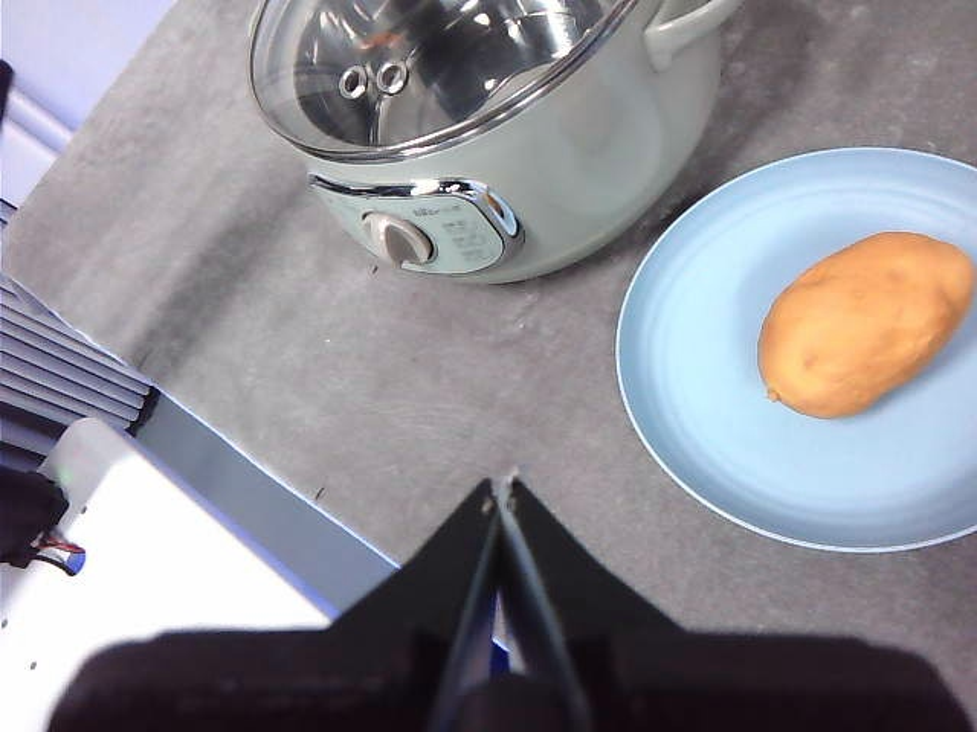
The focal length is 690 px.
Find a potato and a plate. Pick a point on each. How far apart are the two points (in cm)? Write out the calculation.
Potato: pixel (860, 324), depth ≈ 27.8 cm
Plate: pixel (880, 479), depth ≈ 30.3 cm
Difference in the image plane ≈ 7.0 cm
Depth difference = 30.3 - 27.8 = 2.5 cm
Total distance = sqrt(difference in the image plane^2 + depth difference^2) = sqrt(7.0^2 + 2.5^2) = 7.4 cm
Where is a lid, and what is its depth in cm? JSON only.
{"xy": [361, 80], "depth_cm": 42.3}
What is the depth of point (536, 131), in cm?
30.7
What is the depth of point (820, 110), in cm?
39.0
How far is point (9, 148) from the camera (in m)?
1.232
